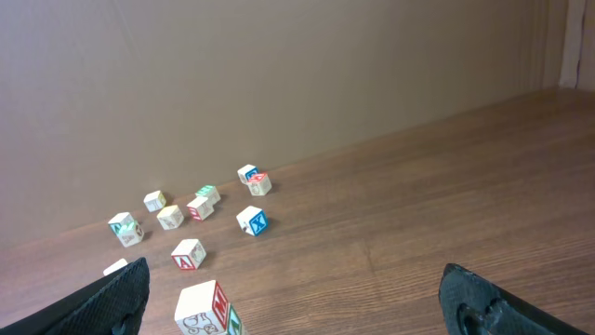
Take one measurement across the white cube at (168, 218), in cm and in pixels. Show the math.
Actual size ≈ 4.1 cm
Opposite edges: (160, 223), (181, 212)
Size in pixels = √((181 - 160)² + (223 - 212)²) = 24 px
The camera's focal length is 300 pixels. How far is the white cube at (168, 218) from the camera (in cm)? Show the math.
Depth = focal length · actual size / size in pixels = 300 · 4.1 / 24 = 51.2 cm
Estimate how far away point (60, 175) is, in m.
0.632
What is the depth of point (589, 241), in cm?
28.3
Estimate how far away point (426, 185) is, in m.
0.434
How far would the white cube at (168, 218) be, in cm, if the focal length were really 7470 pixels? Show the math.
Depth = focal length · actual size / size in pixels = 7470 · 4.1 / 24 = 1276.1 cm
